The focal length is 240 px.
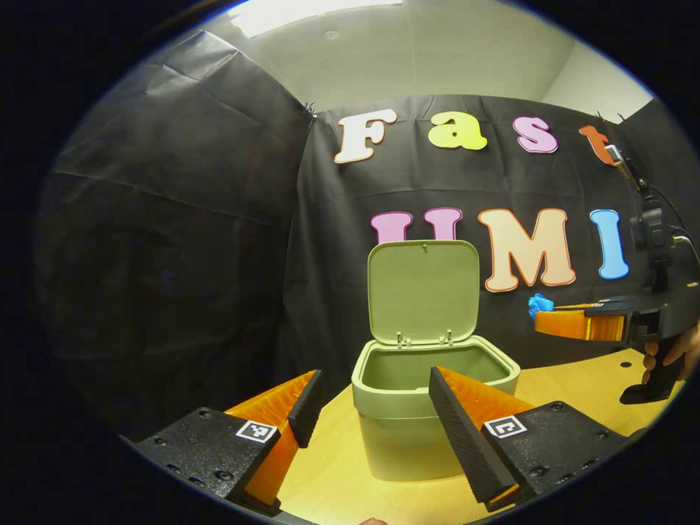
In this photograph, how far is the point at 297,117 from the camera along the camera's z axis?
830mm

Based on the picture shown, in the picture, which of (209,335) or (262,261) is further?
(262,261)

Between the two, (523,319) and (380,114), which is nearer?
(523,319)

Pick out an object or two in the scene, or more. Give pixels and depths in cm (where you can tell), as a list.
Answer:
- upright lid (424, 292): 37.4 cm
- table (580, 380)

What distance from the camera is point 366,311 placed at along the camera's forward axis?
2.708 ft

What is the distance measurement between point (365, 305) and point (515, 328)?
539 millimetres

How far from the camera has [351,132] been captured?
2.850 ft

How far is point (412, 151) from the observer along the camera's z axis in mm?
763

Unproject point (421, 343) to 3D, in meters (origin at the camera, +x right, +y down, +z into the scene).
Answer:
(0.124, 0.166, 0.379)

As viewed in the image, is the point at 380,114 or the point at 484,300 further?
the point at 380,114

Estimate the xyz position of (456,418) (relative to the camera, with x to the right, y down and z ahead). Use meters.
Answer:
(0.046, 0.081, 0.075)

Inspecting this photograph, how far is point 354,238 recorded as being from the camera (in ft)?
2.788

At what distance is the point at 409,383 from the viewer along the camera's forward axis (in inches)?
15.41

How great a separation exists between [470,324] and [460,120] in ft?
2.861

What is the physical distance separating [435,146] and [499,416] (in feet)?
2.986

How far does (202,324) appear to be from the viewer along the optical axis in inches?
19.04

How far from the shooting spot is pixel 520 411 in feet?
0.207

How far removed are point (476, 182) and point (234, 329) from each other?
3.056 ft
